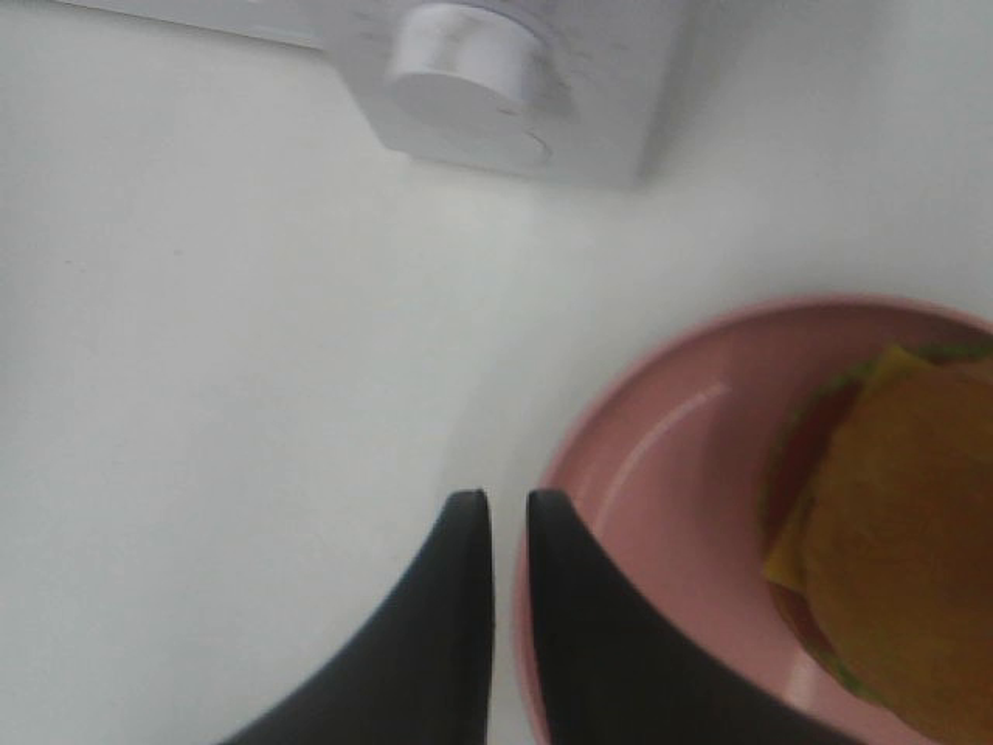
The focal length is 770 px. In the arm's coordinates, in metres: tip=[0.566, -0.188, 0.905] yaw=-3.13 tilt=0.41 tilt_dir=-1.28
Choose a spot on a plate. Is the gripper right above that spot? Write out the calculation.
Plate: at (652, 466)
Where the gripper would land: (538, 443)
Gap right in the image ≈ 0.041 m
Gap up in the image ≈ -0.006 m
Image right, in the arm's axes = (cos(yaw), sin(yaw)) = (cos(-3.13), sin(-3.13)) = (-1.000, -0.012)
Image up, in the arm's axes = (-sin(yaw), cos(yaw)) = (0.012, -1.000)
Move = gap right × image right + gap up × image up = 0.041 × (-1.000, -0.012) + (-0.006) × (0.012, -1.000) = (-0.041, 0.006) m
New position = tip + move = (0.566, -0.188) + (-0.041, 0.006) = (0.525, -0.182) m
Distance to move = √((-0.041)² + 0.006²) = 0.041 m
Lined up (within 0.02 m)? 0.041 ≥ 0.02, so no
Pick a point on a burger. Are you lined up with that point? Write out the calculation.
Burger: at (902, 544)
Where the gripper would land: (538, 443)
Gap right in the image ≈ 0.092 m
Gap up in the image ≈ -0.014 m
Image right, in the arm's axes = (cos(yaw), sin(yaw)) = (cos(-3.13), sin(-3.13)) = (-1.000, -0.012)
Image up, in the arm's axes = (-sin(yaw), cos(yaw)) = (0.012, -1.000)
Move = gap right × image right + gap up × image up = 0.092 × (-1.000, -0.012) + (-0.014) × (0.012, -1.000) = (-0.092, 0.013) m
New position = tip + move = (0.566, -0.188) + (-0.092, 0.013) = (0.474, -0.175) m
Distance to move = √((-0.092)² + 0.013²) = 0.093 m
Lined up (within 0.02 m)? 0.093 ≥ 0.02, so no
